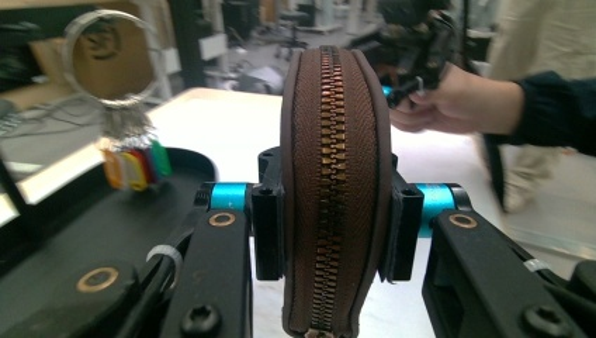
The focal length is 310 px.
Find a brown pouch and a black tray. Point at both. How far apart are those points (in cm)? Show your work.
Brown pouch: at (336, 137), depth ≈ 7.5 cm
Black tray: at (101, 224), depth ≈ 30.7 cm
Offset across the image ≈ 21.8 cm
Depth offset = 30.7 − 7.5 = 23.2 cm
Distance = √(offset across the image² + depth offset²) = √(21.8² + 23.2²) = 31.8 cm
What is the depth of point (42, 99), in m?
2.162
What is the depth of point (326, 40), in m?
3.829
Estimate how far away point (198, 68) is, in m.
1.318
